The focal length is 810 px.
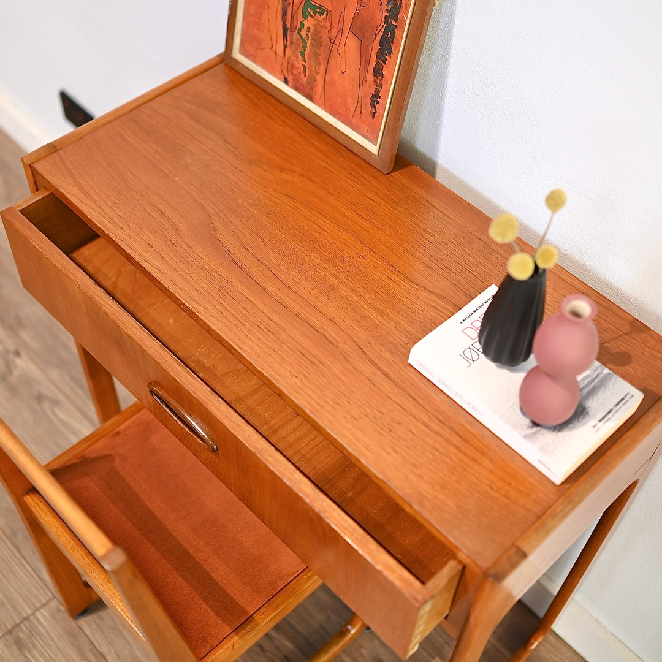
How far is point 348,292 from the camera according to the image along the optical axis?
983 mm

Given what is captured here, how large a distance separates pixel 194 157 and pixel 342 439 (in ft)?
1.57

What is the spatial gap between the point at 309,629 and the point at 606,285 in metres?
0.84

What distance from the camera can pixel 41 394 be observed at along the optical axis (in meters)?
1.74

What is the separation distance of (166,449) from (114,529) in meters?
0.14

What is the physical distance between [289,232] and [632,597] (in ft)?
2.77

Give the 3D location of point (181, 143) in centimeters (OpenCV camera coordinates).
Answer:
(-21, -26, 113)

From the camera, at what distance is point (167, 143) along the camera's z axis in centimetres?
113

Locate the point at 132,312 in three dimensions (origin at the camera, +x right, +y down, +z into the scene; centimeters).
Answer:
(-26, -2, 108)

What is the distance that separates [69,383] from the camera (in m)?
1.76

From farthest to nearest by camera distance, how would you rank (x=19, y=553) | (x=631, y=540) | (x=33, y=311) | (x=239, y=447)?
(x=33, y=311) → (x=19, y=553) → (x=631, y=540) → (x=239, y=447)

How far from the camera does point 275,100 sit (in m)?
1.19

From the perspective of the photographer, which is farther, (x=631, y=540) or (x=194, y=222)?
(x=631, y=540)

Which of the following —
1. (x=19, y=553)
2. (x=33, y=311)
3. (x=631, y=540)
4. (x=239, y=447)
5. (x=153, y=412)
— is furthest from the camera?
(x=33, y=311)

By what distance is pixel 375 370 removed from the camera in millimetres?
914

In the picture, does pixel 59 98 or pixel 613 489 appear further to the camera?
pixel 59 98

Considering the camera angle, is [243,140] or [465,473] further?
[243,140]

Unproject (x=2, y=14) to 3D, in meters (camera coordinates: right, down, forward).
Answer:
(-0.78, -0.75, 1.92)

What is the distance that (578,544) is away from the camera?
131 cm

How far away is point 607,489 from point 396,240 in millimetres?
390

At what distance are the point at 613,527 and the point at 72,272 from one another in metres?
0.85

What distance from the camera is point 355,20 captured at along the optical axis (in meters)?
1.02

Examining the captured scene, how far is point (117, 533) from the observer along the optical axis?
1121mm
